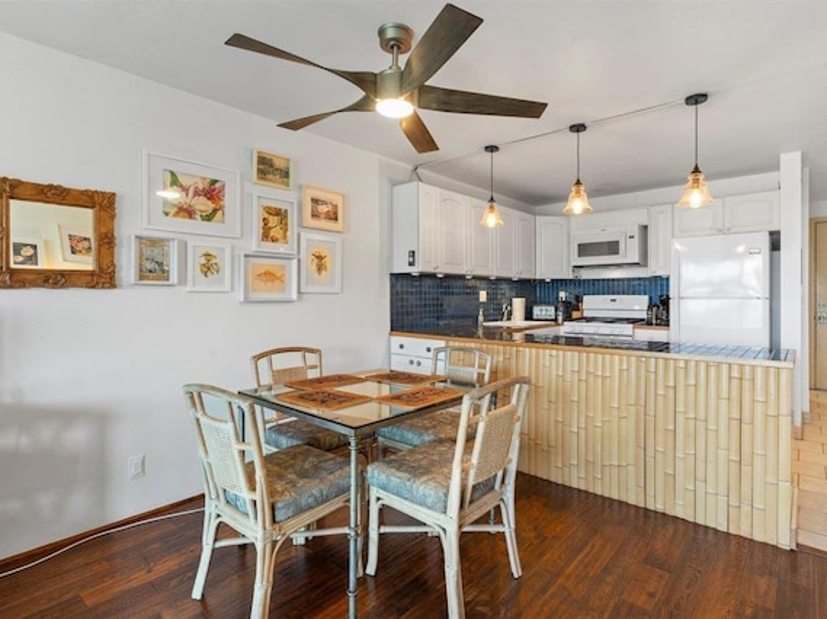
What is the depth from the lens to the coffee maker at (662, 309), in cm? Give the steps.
Edge pixels: (662, 294), (662, 325)
True size parallel to the image plane ~ 32.5 cm
Size in pixels = 325 - 294 = 31 px
Focal length ~ 450 px
Depth = focal length * true size / size in pixels = 450 * 32.5 / 31 = 471.8 cm
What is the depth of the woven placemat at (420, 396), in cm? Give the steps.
Edge pixels: (379, 401), (460, 391)
True size parallel to the image plane ~ 36.7 cm
Size in pixels = sqrt((460 - 379)**2 + (401 - 391)**2) = 82 px
Depth = focal length * true size / size in pixels = 450 * 36.7 / 82 = 201.4 cm
